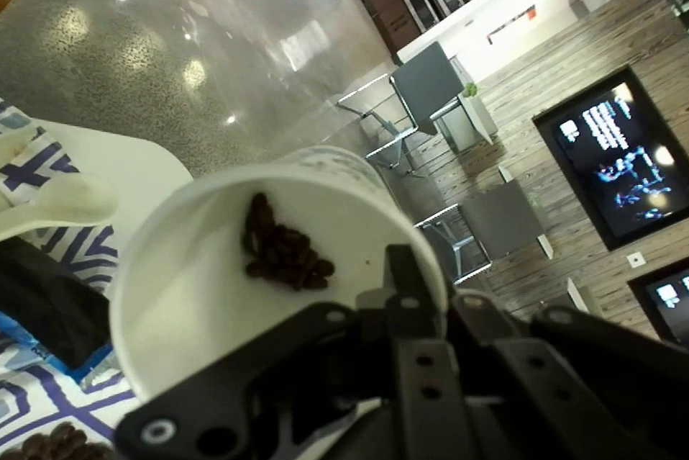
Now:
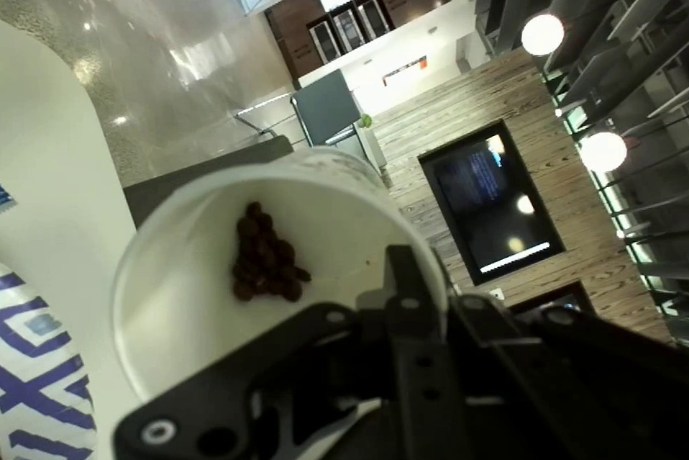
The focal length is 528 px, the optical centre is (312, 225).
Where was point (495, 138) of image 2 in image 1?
[622, 87]
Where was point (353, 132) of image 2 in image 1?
[457, 104]
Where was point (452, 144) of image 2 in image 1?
[570, 100]
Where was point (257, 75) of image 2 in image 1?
[354, 56]
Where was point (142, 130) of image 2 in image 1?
[249, 135]
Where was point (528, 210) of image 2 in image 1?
[668, 162]
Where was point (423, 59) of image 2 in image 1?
[532, 8]
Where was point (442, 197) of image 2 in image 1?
[564, 159]
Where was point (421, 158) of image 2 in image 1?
[536, 120]
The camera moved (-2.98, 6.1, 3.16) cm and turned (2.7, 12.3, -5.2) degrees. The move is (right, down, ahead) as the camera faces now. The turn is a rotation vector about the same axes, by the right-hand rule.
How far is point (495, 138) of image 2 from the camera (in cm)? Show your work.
In image 1: (622, 87)
Lens distortion: small
Corrected for the turn = (622, 87) rotated by (-2.7, -12.3, 5.2) degrees = (491, 146)
Shift in y = 146 - 138 = 8 px, too small to triangulate
Depth ~ 471.4 cm
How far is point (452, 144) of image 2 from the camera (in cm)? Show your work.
In image 1: (570, 100)
Lens distortion: small
Corrected for the turn = (570, 100) rotated by (-2.7, -12.3, 5.2) degrees = (448, 151)
Shift in y = 151 - 144 = 7 px, too small to triangulate
Depth ~ 478.1 cm
